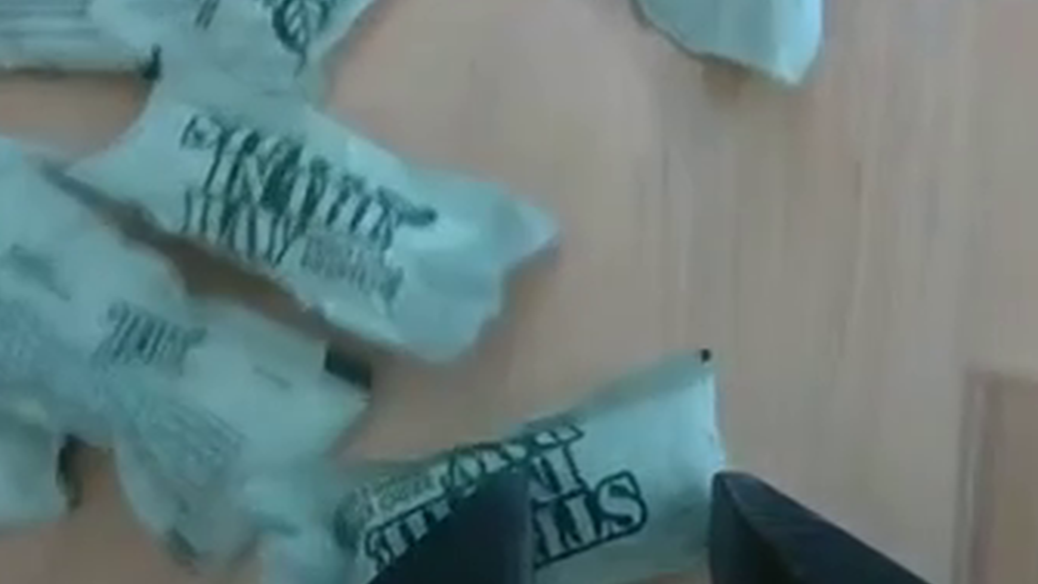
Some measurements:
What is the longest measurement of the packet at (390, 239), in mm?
52 millimetres.
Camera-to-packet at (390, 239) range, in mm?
121 millimetres.
